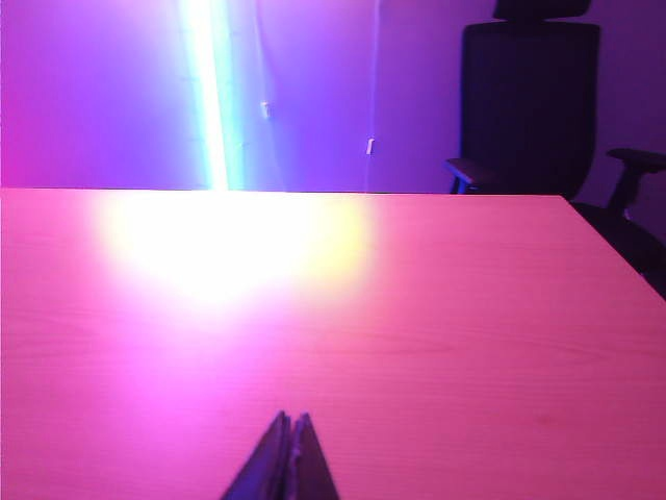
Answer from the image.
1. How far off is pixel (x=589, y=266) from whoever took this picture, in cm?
52.1 cm.
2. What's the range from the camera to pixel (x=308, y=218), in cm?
65.8 cm.
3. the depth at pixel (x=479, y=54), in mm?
1402 mm.
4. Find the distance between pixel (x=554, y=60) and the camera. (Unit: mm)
1440 mm.
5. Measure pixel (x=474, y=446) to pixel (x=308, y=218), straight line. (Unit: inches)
16.3 in.
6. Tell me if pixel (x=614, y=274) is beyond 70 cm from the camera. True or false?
False.
